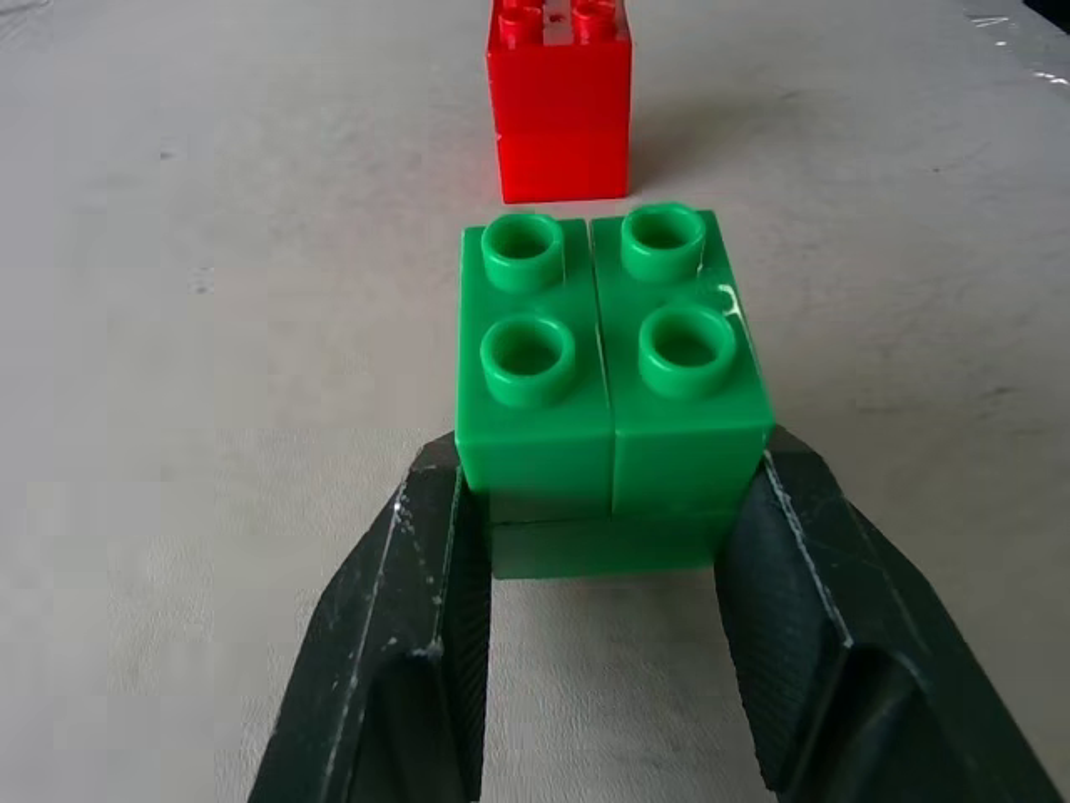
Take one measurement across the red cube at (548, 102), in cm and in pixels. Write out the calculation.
Actual size ~ 3.2 cm
Edge pixels: (492, 102), (629, 102)
Size in the image = 629 - 492 = 137 px
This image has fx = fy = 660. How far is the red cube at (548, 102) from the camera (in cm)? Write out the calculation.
Depth = focal length * actual size / size in the image = 660 * 3.2 / 137 = 15.4 cm
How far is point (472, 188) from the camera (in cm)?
18.0
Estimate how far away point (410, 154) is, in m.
0.191
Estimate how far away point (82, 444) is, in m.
0.132
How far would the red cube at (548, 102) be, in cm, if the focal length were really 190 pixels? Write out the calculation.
Depth = focal length * actual size / size in the image = 190 * 3.2 / 137 = 4.4 cm
